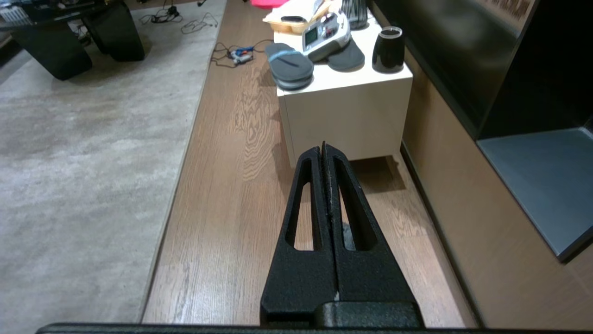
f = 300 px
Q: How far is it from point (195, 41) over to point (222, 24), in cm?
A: 29.0 centimeters
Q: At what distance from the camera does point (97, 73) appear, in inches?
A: 76.1 inches
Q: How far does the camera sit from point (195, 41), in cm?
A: 212.7 centimeters
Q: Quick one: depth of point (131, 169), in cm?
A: 127.7 centimeters
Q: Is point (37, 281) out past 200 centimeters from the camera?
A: no
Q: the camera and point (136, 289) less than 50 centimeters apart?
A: no
